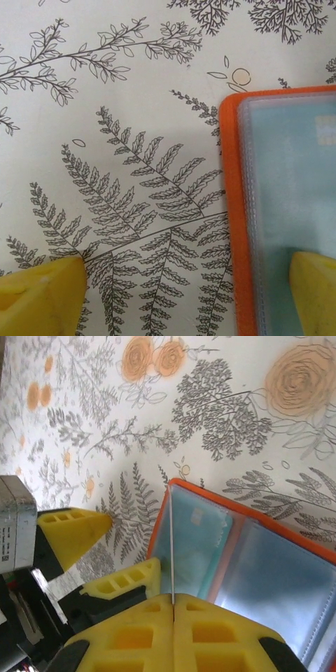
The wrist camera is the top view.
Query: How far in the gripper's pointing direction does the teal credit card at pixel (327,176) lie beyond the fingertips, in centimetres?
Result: roughly 1.6 cm
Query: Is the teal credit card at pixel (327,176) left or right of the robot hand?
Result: right
